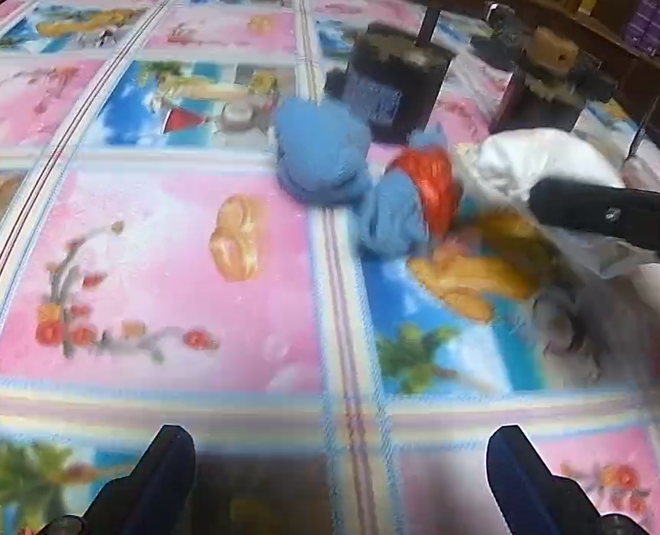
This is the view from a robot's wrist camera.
The range from the camera to the surface at <649, 19> is 108.4 cm.
The range from the camera to the surface at <324, 151> is 19.7 cm.
The range from the camera to the surface at <333, 264> is 20.7 cm.
The range from the camera to the surface at <445, 368> is 18.1 cm.
The range from the camera to the surface at <129, 248> is 19.2 cm.
The range from the camera to the surface at <570, 23> is 117.6 cm.
